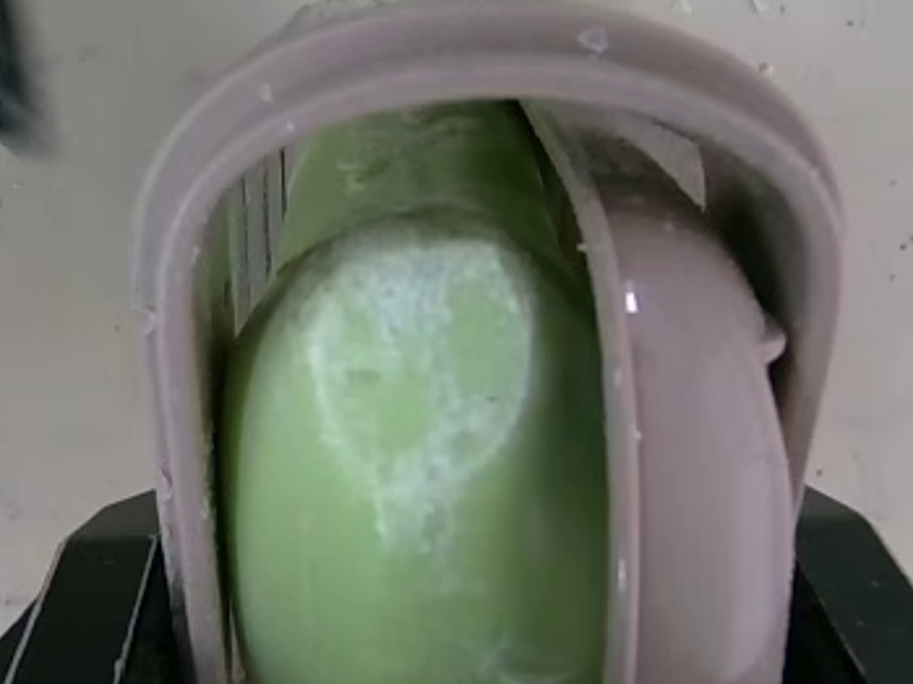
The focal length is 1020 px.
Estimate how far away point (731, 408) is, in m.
0.06
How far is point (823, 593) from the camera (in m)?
0.07
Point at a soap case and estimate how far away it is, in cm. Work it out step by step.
Location: (687, 327)
Opposite edges: (156, 420), (795, 520)
Span in the image = √((795 - 156)² + (520 - 420)²) = 647 px
Real span ≈ 3.8 cm
Distance from the camera = focal length · real span / span in the image = 1020 · 3.8 / 647 = 6.0 cm
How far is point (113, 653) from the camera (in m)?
0.06
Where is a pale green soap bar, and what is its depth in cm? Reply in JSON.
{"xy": [416, 502], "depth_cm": 5.8}
